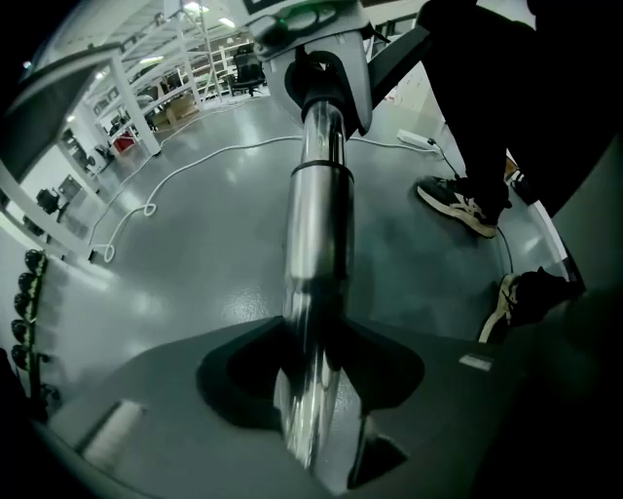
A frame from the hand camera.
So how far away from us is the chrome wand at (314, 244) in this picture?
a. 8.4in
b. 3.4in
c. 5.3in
b
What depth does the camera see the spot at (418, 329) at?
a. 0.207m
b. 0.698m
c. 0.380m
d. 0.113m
a
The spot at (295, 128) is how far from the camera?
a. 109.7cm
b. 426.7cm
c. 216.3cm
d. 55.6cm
d
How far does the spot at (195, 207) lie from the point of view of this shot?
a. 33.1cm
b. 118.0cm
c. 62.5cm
a
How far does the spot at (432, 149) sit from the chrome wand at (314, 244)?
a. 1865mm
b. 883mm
b
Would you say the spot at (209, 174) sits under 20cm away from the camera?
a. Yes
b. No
b
